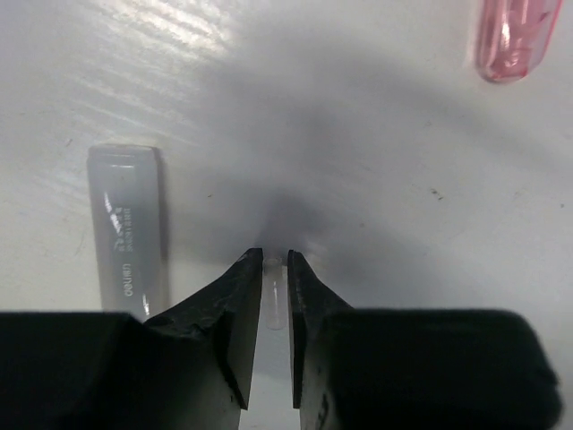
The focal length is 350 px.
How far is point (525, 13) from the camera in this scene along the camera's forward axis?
0.116 metres

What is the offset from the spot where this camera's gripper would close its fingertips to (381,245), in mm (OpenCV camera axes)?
(48, -5, 5)

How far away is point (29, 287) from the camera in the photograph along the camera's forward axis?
14.4cm

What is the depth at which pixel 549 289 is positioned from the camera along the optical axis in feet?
0.574

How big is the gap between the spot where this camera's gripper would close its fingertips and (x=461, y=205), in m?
0.085

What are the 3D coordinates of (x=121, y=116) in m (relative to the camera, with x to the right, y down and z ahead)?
(-0.059, -0.036, 0.124)

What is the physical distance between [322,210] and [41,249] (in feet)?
0.374

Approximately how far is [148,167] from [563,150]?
6.64 inches

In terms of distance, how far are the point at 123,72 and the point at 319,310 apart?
4.01 inches

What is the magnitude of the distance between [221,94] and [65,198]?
0.071 metres

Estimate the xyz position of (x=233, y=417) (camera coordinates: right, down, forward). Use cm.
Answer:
(-1.3, 4.8, 8.4)

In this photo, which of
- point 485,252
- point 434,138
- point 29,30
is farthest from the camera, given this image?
point 485,252

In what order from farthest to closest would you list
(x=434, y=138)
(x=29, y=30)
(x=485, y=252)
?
(x=485, y=252) > (x=434, y=138) > (x=29, y=30)

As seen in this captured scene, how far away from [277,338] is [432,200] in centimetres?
9.5

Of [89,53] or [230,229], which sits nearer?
[89,53]

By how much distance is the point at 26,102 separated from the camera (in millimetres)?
119

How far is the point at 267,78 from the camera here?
0.407 ft

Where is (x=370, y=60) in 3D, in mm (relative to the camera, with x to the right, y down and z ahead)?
(30, -57, 125)

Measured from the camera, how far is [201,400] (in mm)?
63

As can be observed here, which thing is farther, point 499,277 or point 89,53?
point 499,277

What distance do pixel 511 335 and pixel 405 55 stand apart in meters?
0.118

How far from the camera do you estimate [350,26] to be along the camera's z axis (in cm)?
12.0

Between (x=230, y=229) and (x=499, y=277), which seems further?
(x=499, y=277)

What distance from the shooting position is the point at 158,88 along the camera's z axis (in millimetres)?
121

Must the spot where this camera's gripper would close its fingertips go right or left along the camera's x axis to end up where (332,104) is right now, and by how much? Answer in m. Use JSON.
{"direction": "right", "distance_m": 0.023}

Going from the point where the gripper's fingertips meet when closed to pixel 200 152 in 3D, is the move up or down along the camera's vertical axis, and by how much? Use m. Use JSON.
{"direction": "up", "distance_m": 0.041}

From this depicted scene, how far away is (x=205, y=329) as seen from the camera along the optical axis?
0.214ft
